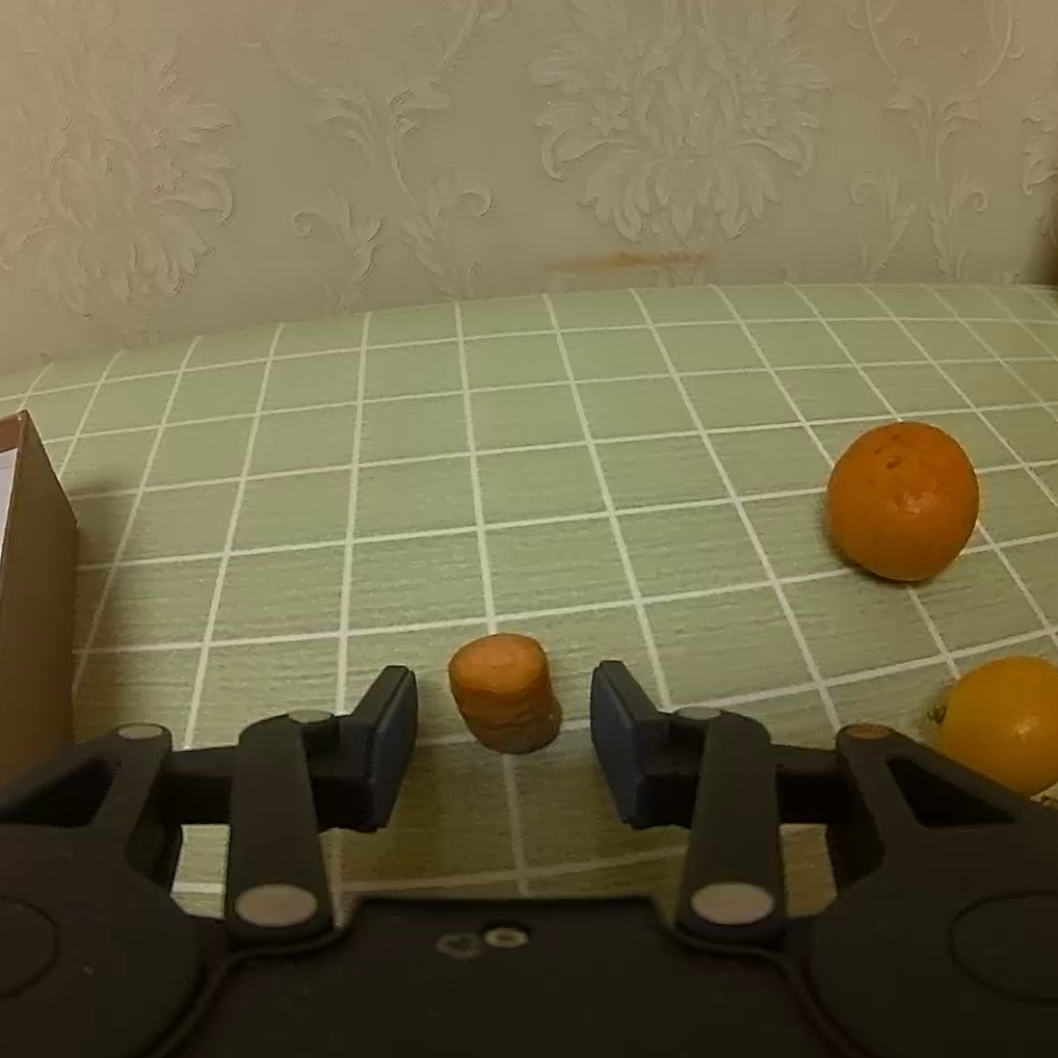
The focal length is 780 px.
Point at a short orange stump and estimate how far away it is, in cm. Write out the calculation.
Position in the image: (503, 706)
Edge pixels: (457, 707), (551, 683)
Size in the image = sqrt((551 - 457)^2 + (707 - 683)^2) = 97 px
Physical size ≈ 2.0 cm
Depth = focal length * physical size / size in the image = 780 * 2.0 / 97 = 16.1 cm
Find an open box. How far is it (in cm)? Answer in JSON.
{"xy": [38, 545], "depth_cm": 18.1}
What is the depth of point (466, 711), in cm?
15.5
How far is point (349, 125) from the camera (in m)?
0.297
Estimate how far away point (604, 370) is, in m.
0.280
